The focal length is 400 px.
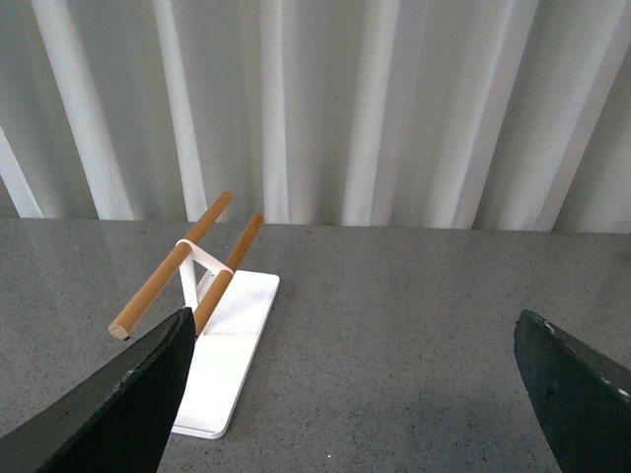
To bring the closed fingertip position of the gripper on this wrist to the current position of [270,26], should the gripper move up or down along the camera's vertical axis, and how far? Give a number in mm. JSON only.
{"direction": "up", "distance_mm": 317}

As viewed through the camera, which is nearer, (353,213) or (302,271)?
(302,271)

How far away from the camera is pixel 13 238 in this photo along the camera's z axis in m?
0.642

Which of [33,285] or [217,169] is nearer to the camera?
[33,285]

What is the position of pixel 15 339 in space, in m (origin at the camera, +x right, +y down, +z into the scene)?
(-0.351, 0.114, 0.456)

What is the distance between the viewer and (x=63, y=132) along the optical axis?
2.139 feet

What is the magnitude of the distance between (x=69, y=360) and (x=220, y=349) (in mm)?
165

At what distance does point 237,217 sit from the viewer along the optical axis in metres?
0.736

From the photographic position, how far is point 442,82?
0.606 metres

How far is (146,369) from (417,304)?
0.496m

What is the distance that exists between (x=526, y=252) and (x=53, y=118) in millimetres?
823

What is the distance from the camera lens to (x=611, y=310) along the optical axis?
54.2 centimetres

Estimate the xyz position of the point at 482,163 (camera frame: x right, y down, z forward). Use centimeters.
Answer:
(28.0, -13.3, 65.7)

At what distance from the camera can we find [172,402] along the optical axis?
8.8 centimetres

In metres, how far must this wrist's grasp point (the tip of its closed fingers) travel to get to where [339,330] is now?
0.396

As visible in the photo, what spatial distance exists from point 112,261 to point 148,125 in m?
0.232

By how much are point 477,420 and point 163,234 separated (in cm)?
54.8

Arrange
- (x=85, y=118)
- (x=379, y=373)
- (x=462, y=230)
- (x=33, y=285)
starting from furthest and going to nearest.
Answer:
(x=462, y=230) > (x=85, y=118) > (x=33, y=285) > (x=379, y=373)

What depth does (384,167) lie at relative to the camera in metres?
0.653

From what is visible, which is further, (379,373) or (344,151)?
(344,151)

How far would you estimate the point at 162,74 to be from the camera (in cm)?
59.9

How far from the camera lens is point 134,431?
0.240 feet

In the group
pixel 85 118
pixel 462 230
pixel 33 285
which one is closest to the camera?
pixel 33 285

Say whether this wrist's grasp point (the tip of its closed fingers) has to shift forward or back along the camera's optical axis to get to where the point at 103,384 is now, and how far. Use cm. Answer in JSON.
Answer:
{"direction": "back", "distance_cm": 3.2}

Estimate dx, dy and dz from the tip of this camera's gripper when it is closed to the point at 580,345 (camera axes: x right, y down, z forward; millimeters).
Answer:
(48, 1, -17)

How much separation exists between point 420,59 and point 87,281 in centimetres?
58.2

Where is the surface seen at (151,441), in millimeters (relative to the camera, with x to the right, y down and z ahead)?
(-33, 41, 80)
